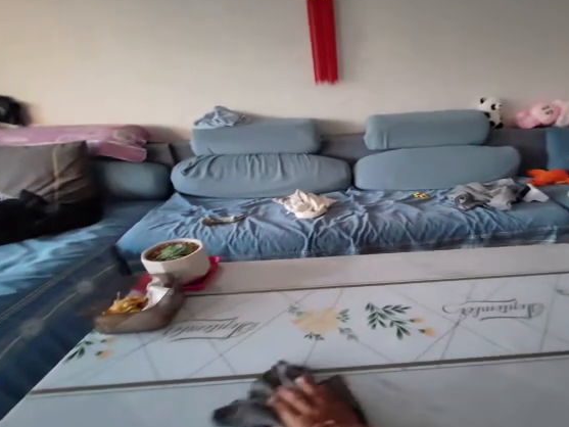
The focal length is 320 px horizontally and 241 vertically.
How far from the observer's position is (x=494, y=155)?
1482 millimetres

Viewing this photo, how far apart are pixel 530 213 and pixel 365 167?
0.811 metres

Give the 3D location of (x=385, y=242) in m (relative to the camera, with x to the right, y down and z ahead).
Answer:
(0.394, 0.148, 1.170)

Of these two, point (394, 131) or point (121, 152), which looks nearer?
point (394, 131)

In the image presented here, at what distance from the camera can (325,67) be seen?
5.200 feet

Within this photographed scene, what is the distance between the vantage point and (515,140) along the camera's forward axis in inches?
63.35

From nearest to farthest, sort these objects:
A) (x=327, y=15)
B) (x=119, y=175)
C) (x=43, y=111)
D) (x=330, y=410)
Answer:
(x=330, y=410) → (x=327, y=15) → (x=119, y=175) → (x=43, y=111)

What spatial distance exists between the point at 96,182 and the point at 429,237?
154.8 centimetres

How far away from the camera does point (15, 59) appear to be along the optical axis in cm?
187.3

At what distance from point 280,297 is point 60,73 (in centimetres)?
189.7

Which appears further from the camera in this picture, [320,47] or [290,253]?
[320,47]

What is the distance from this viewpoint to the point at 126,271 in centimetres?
137.4

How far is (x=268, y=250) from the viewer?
4.116ft

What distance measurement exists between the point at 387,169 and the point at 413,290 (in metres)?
1.078

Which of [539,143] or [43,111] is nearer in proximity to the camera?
[539,143]

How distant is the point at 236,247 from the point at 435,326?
2.788 feet

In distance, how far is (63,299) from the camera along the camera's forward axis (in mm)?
1142

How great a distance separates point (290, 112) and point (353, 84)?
0.373 m

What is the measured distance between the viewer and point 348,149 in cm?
162.8

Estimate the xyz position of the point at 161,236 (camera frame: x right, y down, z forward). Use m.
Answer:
(-0.446, 0.119, 1.329)

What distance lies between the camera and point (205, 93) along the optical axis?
1.781 metres

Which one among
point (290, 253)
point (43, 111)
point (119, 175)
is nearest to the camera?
point (290, 253)

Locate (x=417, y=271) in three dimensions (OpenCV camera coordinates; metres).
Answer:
(0.343, 0.197, 0.758)
